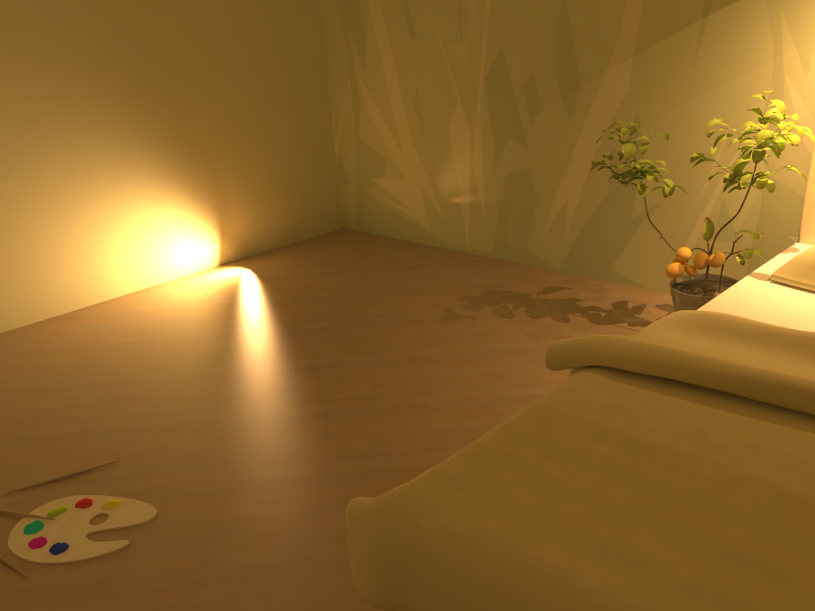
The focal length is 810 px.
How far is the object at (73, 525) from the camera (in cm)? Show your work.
Edge pixels: (8, 539), (156, 513)
Real span ~ 40.5 cm
Span in the image = sqrt((156 - 8)**2 + (539 - 513)**2) = 150 px
Depth = focal length * real span / span in the image = 810 * 40.5 / 150 = 218.7 cm
